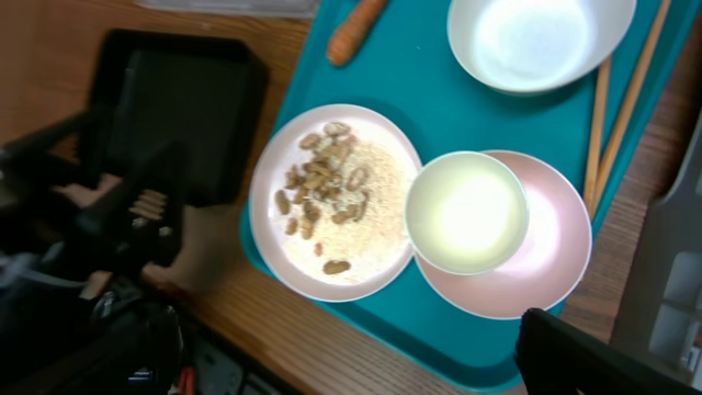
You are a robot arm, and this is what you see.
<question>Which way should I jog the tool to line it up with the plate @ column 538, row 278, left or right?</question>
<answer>Right.</answer>
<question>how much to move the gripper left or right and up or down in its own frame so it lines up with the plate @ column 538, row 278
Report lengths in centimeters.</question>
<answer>14.0 cm to the right, 9.4 cm down.</answer>
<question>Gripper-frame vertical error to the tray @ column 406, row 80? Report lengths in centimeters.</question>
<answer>3.1 cm up.</answer>
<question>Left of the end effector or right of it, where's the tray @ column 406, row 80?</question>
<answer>Right.</answer>
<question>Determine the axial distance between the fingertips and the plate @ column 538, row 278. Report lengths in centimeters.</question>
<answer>14.3 cm.</answer>
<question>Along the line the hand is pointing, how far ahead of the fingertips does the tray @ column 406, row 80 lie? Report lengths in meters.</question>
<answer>0.279 m.</answer>
